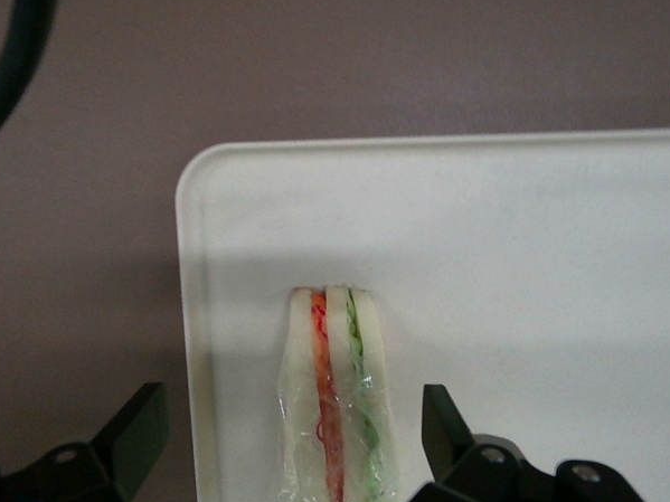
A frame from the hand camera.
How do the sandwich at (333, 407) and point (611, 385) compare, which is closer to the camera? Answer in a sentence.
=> Of the sandwich at (333, 407) and point (611, 385), the shallower in depth is the sandwich at (333, 407).
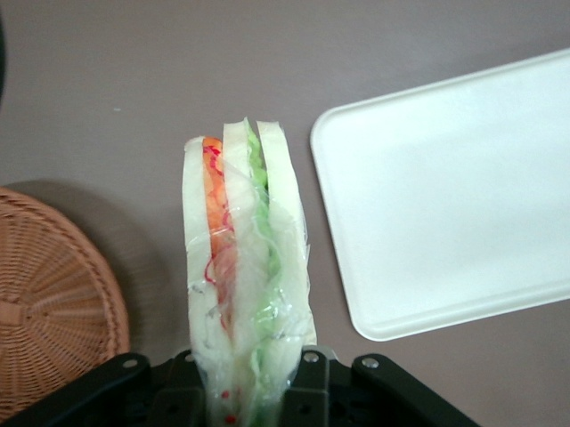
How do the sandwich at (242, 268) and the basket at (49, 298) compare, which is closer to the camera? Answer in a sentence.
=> Of the sandwich at (242, 268) and the basket at (49, 298), the shallower in depth is the sandwich.
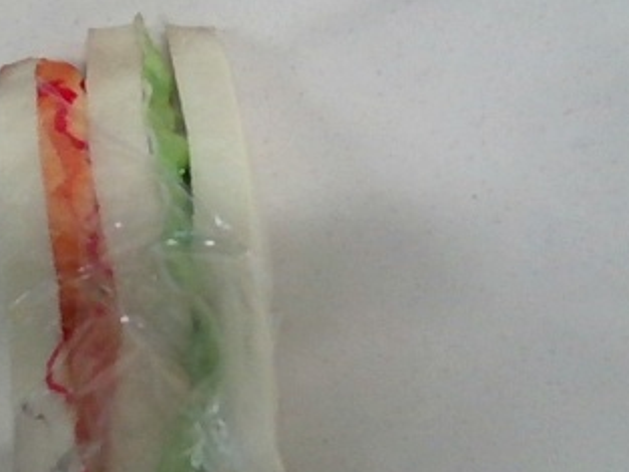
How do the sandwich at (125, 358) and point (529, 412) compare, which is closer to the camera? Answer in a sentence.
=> Of the sandwich at (125, 358) and point (529, 412), the shallower in depth is the sandwich at (125, 358).
